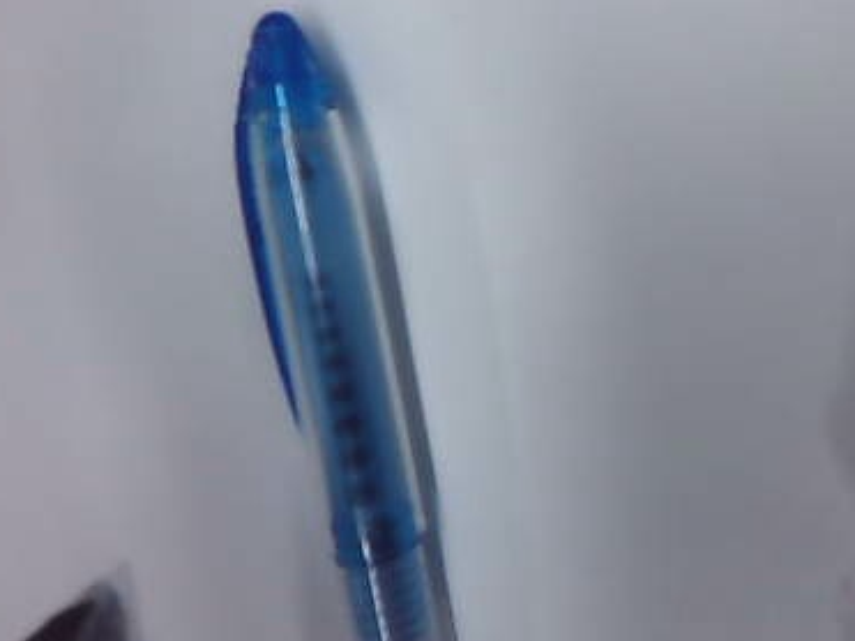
Along the gripper's pointing direction, how far is the fingertip plane from the pen @ (307, 181)?
Answer: About 0.048 m.
left or right to line up w/ the pen @ (307, 181)?
Answer: Left.
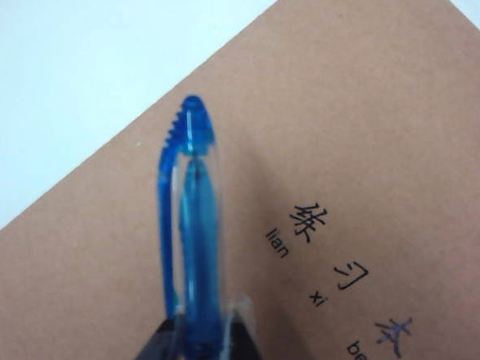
Along the gripper's pointing direction, how far is the fingertip plane from the whole tan-brown kraft-covered notebook?
Answer: About 0.067 m.
left or right to line up w/ the whole tan-brown kraft-covered notebook?
Answer: Right.
